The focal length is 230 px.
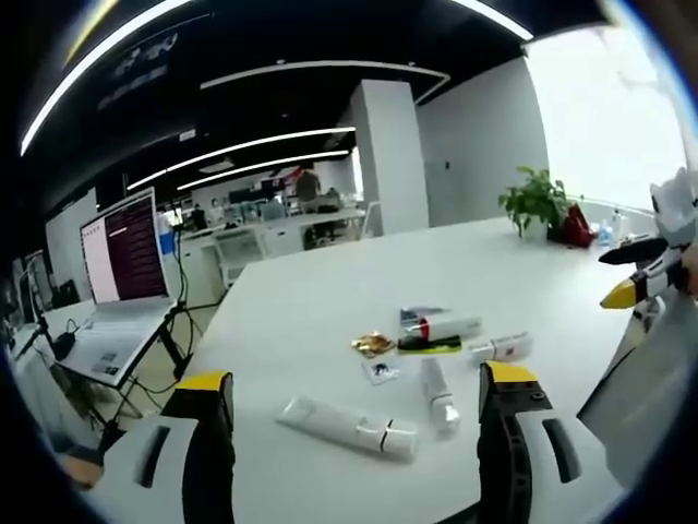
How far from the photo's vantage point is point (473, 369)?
0.305m

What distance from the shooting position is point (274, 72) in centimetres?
213.3

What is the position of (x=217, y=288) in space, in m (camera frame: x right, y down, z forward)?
(-1.613, 0.312, 2.384)

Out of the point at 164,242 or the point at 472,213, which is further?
the point at 472,213

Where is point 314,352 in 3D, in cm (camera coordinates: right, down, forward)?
(-7.7, 17.4, 42.1)

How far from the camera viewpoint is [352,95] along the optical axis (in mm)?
2808

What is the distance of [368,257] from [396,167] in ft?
7.537

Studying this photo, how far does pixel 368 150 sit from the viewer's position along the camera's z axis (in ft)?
9.370

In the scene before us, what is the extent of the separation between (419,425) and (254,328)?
0.443 m

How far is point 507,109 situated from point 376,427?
3147 mm

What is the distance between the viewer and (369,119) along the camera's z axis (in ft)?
8.480

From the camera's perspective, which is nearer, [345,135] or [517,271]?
[517,271]

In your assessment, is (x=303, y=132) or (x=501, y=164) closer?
(x=501, y=164)

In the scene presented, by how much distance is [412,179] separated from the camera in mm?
2946

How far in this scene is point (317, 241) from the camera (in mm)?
3363

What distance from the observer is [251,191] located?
15.252 ft

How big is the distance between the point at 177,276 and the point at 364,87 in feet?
10.974

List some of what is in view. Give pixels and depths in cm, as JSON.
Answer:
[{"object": "long white tube", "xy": [349, 426], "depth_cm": 23.4}, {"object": "dark flat packet", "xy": [428, 346], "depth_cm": 38.3}, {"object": "gold sachet", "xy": [373, 344], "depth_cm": 41.7}, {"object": "smaller white tube", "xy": [438, 395], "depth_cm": 24.7}]
